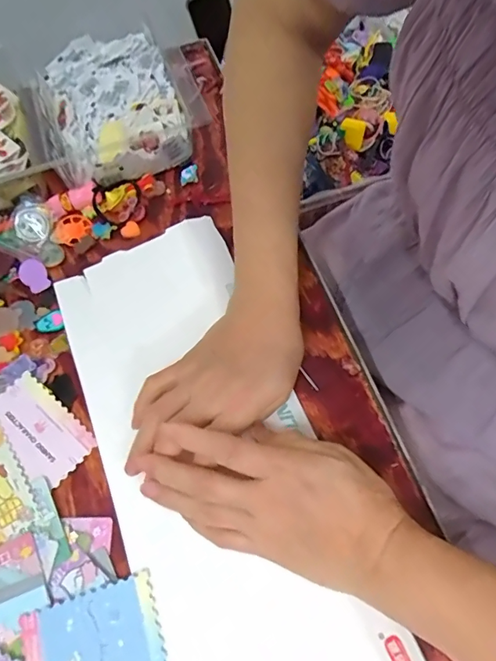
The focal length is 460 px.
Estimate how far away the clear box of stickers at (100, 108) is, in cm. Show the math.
Edges: (35, 126), (179, 90)
True size: about 15.6 cm
Size in the image = sqrt((179 - 35)^2 + (126 - 90)^2) = 148 px
Depth = focal length * true size / size in the image = 460 * 15.6 / 148 = 48.5 cm
